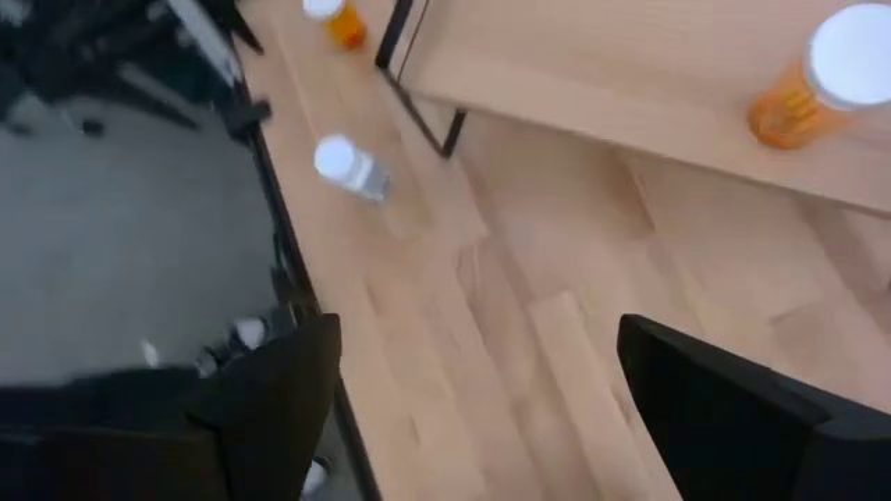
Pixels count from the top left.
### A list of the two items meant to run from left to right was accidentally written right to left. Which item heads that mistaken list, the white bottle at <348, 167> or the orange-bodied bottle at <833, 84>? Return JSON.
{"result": "the orange-bodied bottle"}

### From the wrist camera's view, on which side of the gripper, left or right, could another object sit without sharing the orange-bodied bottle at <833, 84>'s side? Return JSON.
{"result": "left"}

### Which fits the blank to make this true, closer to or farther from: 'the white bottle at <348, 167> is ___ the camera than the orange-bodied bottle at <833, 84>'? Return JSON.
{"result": "farther from"}

